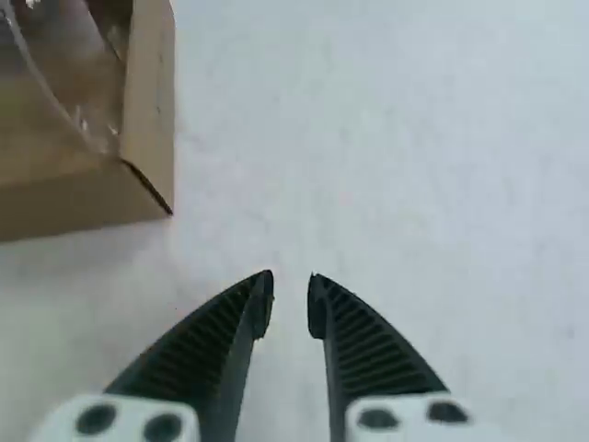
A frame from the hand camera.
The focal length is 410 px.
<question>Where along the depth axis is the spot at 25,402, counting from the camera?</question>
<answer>0.183 m</answer>
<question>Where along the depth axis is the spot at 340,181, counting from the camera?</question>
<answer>0.224 m</answer>
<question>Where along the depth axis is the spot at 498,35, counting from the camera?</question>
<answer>0.265 m</answer>
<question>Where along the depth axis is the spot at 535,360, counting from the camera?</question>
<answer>0.179 m</answer>
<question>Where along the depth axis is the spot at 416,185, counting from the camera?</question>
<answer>0.220 m</answer>
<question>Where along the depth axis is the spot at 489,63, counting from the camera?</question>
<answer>0.255 m</answer>
